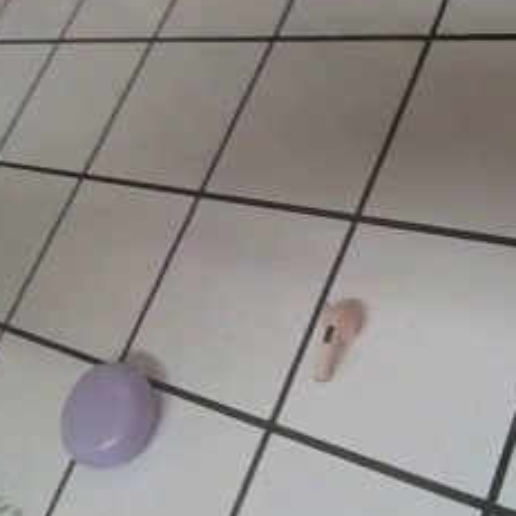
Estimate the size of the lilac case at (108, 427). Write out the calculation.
Real size: about 4.5 cm
Opposite edges: (108, 367), (108, 465)
Size in pixels = 465 - 367 = 98 px
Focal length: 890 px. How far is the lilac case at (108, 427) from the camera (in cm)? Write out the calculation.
Distance = focal length * real size / size in pixels = 890 * 4.5 / 98 = 40.9 cm
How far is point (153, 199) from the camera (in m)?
0.486
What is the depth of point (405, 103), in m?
0.417
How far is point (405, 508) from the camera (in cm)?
32.1
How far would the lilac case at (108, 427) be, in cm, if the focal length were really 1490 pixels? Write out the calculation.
Distance = focal length * real size / size in pixels = 1490 * 4.5 / 98 = 68.4 cm
